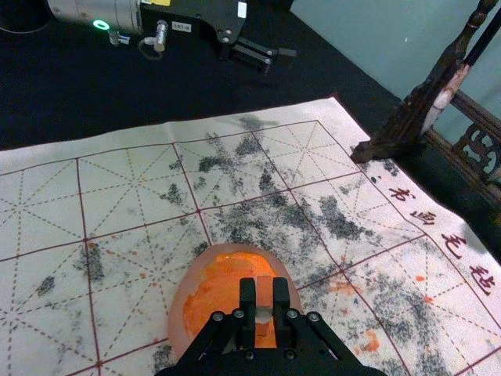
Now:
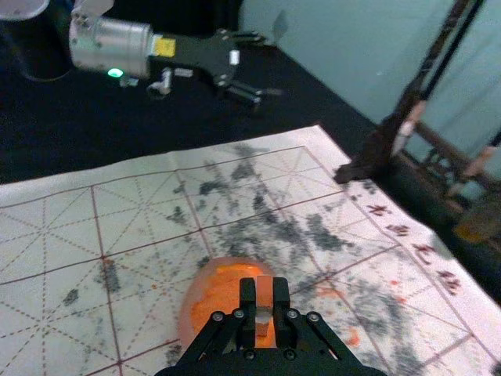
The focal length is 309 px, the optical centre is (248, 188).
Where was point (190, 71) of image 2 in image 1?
[189, 26]
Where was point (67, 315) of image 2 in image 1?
[40, 307]
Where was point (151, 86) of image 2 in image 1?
[143, 41]
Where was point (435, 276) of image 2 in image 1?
[467, 272]
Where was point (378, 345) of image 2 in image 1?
[401, 351]
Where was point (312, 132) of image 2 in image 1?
[328, 105]
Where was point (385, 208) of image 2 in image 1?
[409, 192]
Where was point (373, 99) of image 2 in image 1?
[396, 69]
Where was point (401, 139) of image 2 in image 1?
[435, 113]
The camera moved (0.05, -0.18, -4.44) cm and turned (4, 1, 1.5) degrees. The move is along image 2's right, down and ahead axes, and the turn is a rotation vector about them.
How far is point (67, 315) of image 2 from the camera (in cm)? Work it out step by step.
Same point in image 1: (40, 307)
Lens distortion: small
Corrected for the turn = (40, 307) rotated by (-4, -1, -1.5) degrees = (29, 340)
Shift in x = 29 - 67 = -38 px
Pixels from centre = 29 - 248 = -219 px
Depth = (focal length · move right - pixels from centre · move ahead) / shift = (309 · 0.05 - (-219) · (-4.44)) / (-38) = (15.45 - 972.36) / (-38) = -956.91 / (-38) = 25.2 cm
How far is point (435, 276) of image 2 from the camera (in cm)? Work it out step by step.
Same point in image 1: (467, 272)
Lens distortion: small
Corrected for the turn = (467, 272) rotated by (-4, -1, -1.5) degrees = (466, 289)
Shift in x = 466 - 435 = 31 px
Pixels from centre = 466 - 248 = 218 px
Depth = (focal length · move right - pixels from centre · move ahead) / shift = (309 · 0.05 - 218 · (-4.44)) / 31 = (15.45 - (-967.92)) / 31 = 983.37 / 31 = 31.7 cm
